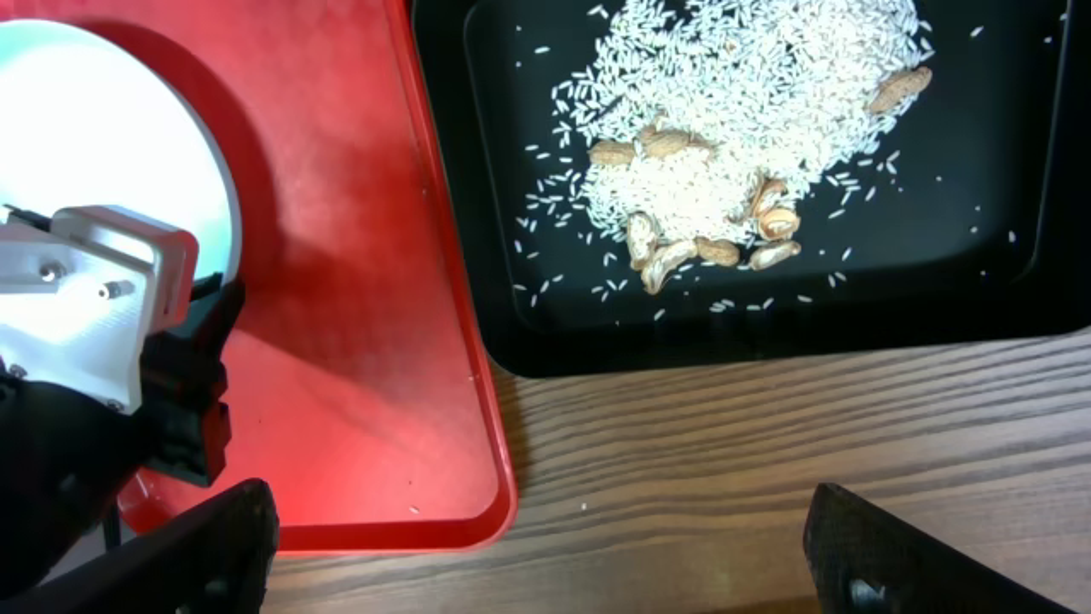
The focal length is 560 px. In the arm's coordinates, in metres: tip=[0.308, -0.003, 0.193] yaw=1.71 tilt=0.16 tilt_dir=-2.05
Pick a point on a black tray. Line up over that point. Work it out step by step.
Black tray: at (948, 283)
Where the gripper would land: (595, 247)
Error right in the image ≈ 0.169 m
Error up in the image ≈ -0.010 m
Image right, in the arm's axes = (cos(yaw), sin(yaw)) = (cos(1.71), sin(1.71)) = (-0.139, 0.990)
Image up, in the arm's axes = (-sin(yaw), cos(yaw)) = (-0.990, -0.139)
Move = error right · image right + error up · image up = 0.169 · (-0.139, 0.990) + (-0.010) · (-0.990, -0.139) = (-0.014, 0.169) m
Target = tip + move = (0.308, -0.003) + (-0.014, 0.169) = (0.294, 0.166) m
Length of the move = √((-0.014)² + 0.169²) = 0.170 m
Already lined up (within 0.02 m)? 0.170 ≥ 0.02, so no
